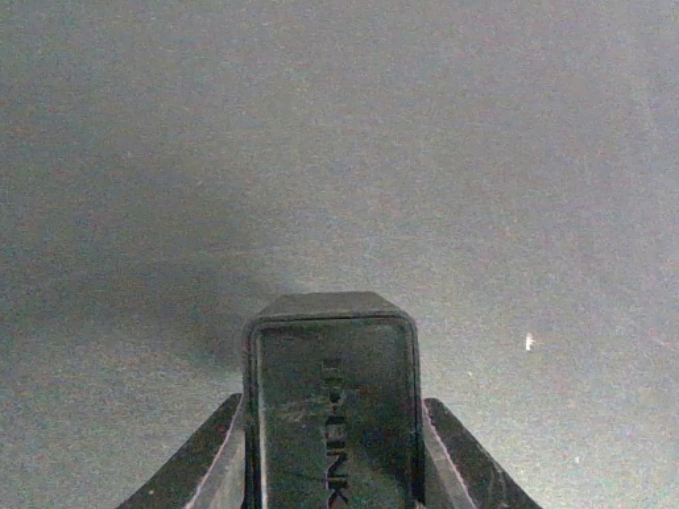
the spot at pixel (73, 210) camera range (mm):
120
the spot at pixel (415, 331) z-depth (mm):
92
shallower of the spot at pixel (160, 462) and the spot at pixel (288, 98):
spot at pixel (160, 462)
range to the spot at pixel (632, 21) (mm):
237
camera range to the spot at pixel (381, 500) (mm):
87
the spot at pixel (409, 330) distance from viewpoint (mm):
92
